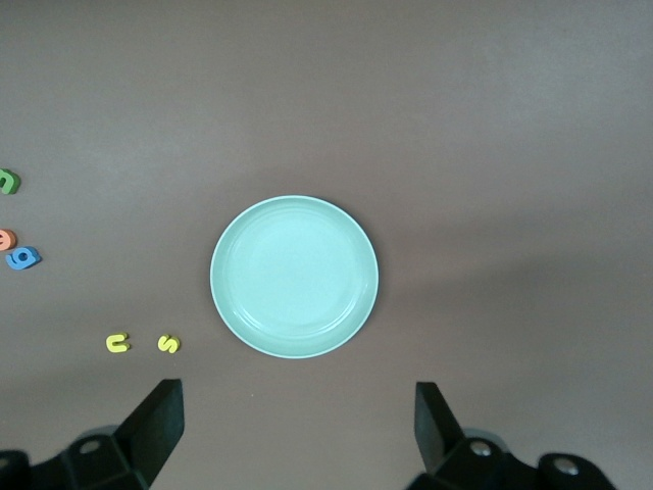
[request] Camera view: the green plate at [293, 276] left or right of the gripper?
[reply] The answer is left.
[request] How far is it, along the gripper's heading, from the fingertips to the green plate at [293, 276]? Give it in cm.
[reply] About 32.5 cm along the axis.
